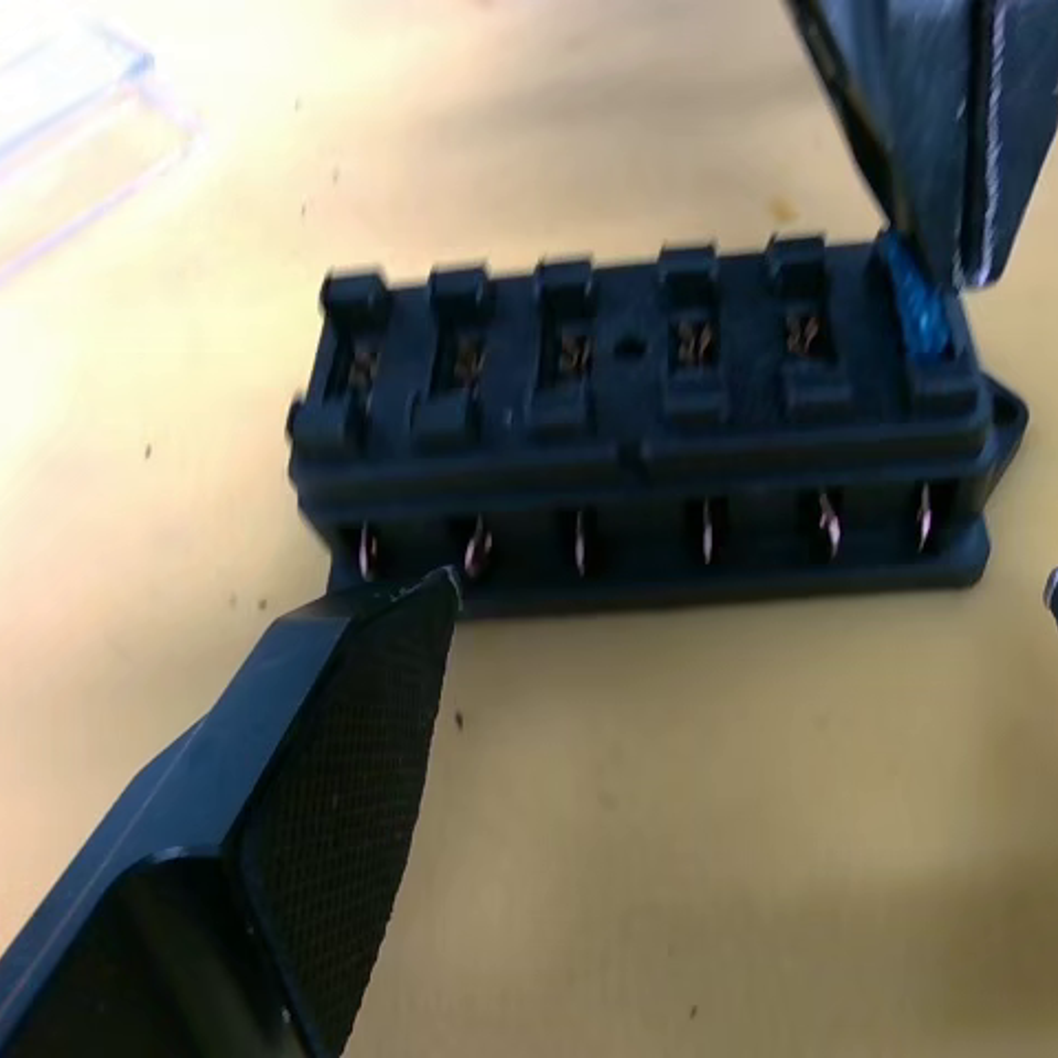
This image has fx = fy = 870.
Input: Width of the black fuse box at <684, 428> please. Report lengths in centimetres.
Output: Somewhere near 5.0cm.
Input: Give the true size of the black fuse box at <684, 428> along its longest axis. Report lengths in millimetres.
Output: I'd put the black fuse box at <684, 428> at 102mm.
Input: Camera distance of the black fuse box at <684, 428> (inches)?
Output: Around 4.2in.
